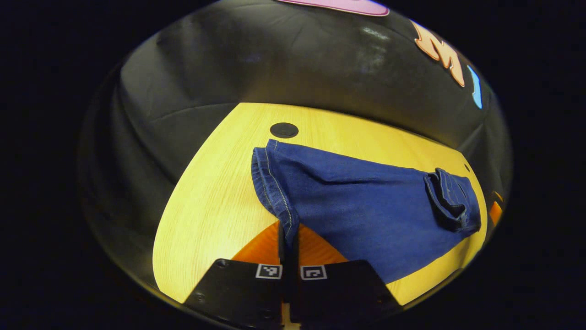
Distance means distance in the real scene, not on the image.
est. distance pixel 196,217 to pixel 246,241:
3.1 in
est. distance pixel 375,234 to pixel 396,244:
1.8 in
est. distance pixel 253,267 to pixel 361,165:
9.7 in
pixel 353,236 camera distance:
6.3 in
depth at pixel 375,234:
6.3 in
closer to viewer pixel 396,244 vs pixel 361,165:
pixel 396,244
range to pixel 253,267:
2.5 in
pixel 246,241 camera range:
6.0 in
